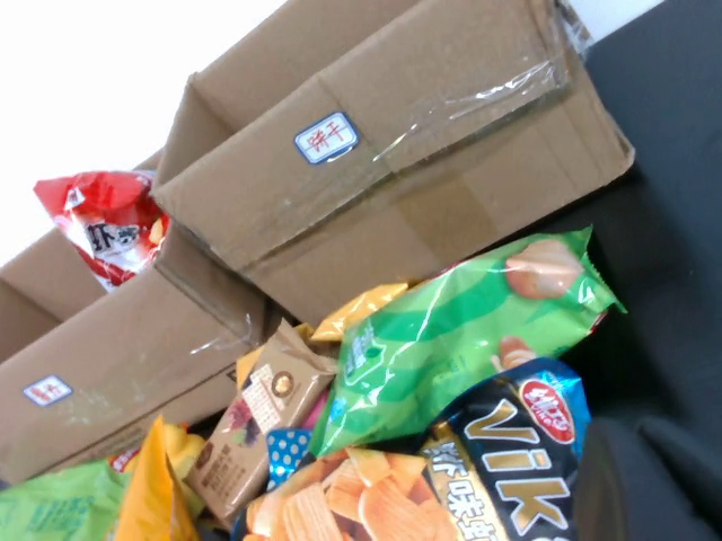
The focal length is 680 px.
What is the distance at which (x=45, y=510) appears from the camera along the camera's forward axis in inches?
21.40

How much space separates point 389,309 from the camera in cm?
40.5

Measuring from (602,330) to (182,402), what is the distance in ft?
1.142

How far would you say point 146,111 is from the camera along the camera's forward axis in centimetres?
64.4

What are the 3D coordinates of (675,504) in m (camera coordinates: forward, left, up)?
(0.086, -0.039, -0.027)

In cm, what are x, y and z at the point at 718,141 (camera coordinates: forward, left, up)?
(42.4, -22.1, 9.0)

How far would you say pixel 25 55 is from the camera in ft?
1.958

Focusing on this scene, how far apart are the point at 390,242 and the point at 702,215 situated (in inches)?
8.07

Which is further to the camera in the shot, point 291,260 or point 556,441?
point 291,260

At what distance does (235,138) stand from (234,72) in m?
0.175

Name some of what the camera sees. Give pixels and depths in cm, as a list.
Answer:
- blue chips bag (498, 451): 33.7 cm

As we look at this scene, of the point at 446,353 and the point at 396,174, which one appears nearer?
the point at 446,353

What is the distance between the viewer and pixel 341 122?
0.432m

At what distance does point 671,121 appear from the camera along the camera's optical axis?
46.1cm

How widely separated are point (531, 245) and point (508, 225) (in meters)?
0.114

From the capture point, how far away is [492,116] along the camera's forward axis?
422 mm

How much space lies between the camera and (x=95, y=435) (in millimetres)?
575

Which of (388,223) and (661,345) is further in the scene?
(388,223)
